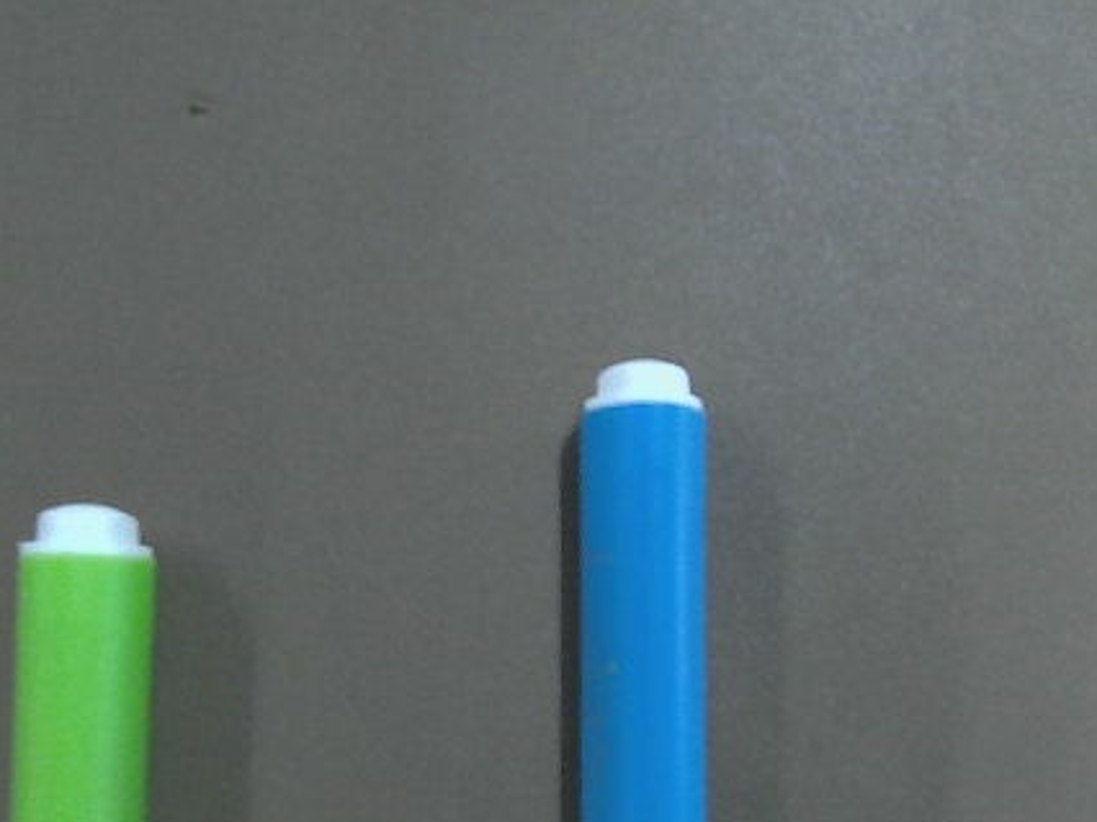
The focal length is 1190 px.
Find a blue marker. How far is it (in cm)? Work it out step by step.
Position in the image: (642, 416)
Endpoints: (583, 765), (704, 765)
Size in pixels = 704 - 583 = 121 px
Physical size ≈ 1.5 cm
Depth = focal length · physical size / size in pixels = 1190 · 1.5 / 121 = 14.8 cm
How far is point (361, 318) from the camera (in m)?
0.159
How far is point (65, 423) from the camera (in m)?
0.156
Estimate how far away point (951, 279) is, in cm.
16.3
